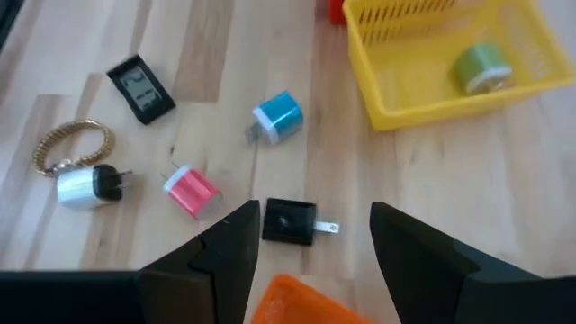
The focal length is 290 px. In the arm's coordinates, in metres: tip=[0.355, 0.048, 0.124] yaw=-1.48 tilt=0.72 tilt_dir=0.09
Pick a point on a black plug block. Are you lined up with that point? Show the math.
Black plug block: at (290, 220)
Spot straight below the gripper: (303, 241)
Offset right in the picture ≈ -0.009 m
Offset up in the picture ≈ 0.014 m
Picture right, in the arm's axes = (cos(yaw), sin(yaw)) = (cos(-1.48), sin(-1.48)) = (0.091, -0.996)
Picture up, in the arm's axes = (-sin(yaw), cos(yaw)) = (0.996, 0.091)
Move = offset right × picture right + offset up × picture up = -0.009 × (0.091, -0.996) + 0.014 × (0.996, 0.091) = (0.013, 0.010) m
New position = tip + move = (0.355, 0.048) + (0.013, 0.010) = (0.368, 0.058) m
Distance to move = √(0.013² + 0.010²) = 0.016 m
Lined up (within 0.02 m)? 0.016 < 0.02, so yes
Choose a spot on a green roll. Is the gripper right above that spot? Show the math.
Green roll: at (481, 67)
Spot straight below the gripper: (303, 241)
Offset right in the picture ≈ 0.158 m
Offset up in the picture ≈ 0.144 m
Picture right, in the arm's axes = (cos(yaw), sin(yaw)) = (cos(-1.48), sin(-1.48)) = (0.091, -0.996)
Picture up, in the arm's axes = (-sin(yaw), cos(yaw)) = (0.996, 0.091)
Move = offset right × picture right + offset up × picture up = 0.158 × (0.091, -0.996) + 0.144 × (0.996, 0.091) = (0.158, -0.144) m
New position = tip + move = (0.355, 0.048) + (0.158, -0.144) = (0.513, -0.096) m
Distance to move = √(0.158² + (-0.144)²) = 0.214 m
Lined up (within 0.02 m)? 0.214 ≥ 0.02, so no
